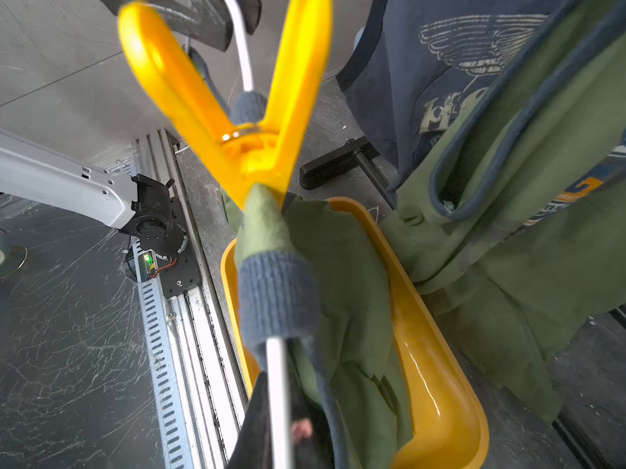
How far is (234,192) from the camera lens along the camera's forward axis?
0.100 m

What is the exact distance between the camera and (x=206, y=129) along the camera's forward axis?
8.2 cm

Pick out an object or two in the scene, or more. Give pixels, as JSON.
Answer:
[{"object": "bare wire", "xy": [279, 386]}, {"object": "yellow clothespin", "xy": [244, 135]}]

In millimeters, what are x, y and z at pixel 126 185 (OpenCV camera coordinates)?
(-268, -66, 347)

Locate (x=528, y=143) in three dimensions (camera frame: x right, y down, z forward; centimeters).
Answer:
(12.3, -4.9, 17.0)

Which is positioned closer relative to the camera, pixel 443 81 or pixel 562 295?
pixel 443 81

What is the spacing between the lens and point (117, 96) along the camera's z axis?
52.1 cm

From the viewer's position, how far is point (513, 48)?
23.8 cm

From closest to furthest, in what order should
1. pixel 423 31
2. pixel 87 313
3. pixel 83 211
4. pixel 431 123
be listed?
pixel 423 31 → pixel 431 123 → pixel 83 211 → pixel 87 313

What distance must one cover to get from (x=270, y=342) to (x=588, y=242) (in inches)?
17.34

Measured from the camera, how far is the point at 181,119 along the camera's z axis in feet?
0.256

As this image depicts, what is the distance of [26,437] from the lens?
358mm

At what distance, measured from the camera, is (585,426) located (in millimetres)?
372

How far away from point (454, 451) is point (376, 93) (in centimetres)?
38.0

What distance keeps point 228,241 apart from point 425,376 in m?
0.374

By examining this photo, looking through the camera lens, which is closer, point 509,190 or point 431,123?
point 509,190

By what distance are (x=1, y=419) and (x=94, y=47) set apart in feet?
2.042

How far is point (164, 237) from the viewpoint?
0.417 meters
